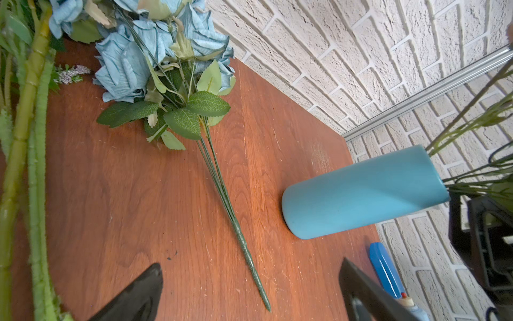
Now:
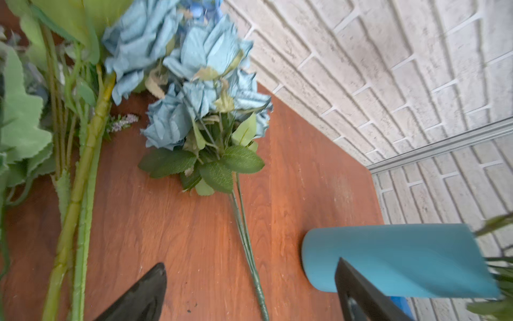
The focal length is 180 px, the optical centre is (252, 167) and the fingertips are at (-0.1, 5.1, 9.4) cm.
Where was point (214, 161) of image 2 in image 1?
[178, 109]
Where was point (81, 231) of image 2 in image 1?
[32, 171]
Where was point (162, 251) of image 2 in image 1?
[134, 203]
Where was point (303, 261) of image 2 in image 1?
[284, 215]
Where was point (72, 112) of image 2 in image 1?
[6, 52]
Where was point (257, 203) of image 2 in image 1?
[233, 162]
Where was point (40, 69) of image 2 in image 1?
out of view
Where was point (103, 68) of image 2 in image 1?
[36, 2]
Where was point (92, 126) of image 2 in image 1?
[30, 63]
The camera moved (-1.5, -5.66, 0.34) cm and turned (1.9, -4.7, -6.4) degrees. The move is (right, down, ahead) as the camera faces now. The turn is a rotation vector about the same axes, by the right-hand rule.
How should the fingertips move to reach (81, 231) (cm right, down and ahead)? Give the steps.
Same point in image 1: (32, 171)
Lens distortion: small
Without the rotation = (32, 171) rotated by (-1.9, 4.7, 6.4) degrees = (66, 155)
Shift in y = 155 − 231 = -76 px
Pixels from centre = 155 − 167 = -12 px
Depth = (focal length × move down − pixels from centre × move ahead) / shift = (180 × (-5.66) − (-12) × 0.34) / (-76) = (-1018.8 − (-4.08)) / (-76) = -1014.72 / (-76) = 13.4 cm
Right of the camera ≈ -12.7 cm
Down from the camera ≈ 4.5 cm
Offset = (right, down, depth) − fingertips = (-12.7, 4.5, 13.4) − (-0.1, 5.1, 9.4) = (-12.6, -0.6, 4.0) cm
If I closed now, would that point be between the fingertips? no
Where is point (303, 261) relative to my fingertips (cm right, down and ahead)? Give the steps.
Same point in image 1: (284, 215)
Lens distortion: small, but non-square pixels can throw off triangulation
Estimated depth ≈ 31.5 cm
Right of the camera ≈ 9.0 cm
Down from the camera ≈ 15.4 cm
Offset = (right, down, depth) − fingertips = (9.0, 15.4, 31.5) − (-0.1, 5.1, 9.4) = (9.1, 10.3, 22.1) cm
If I closed now, would that point be between the fingertips? no
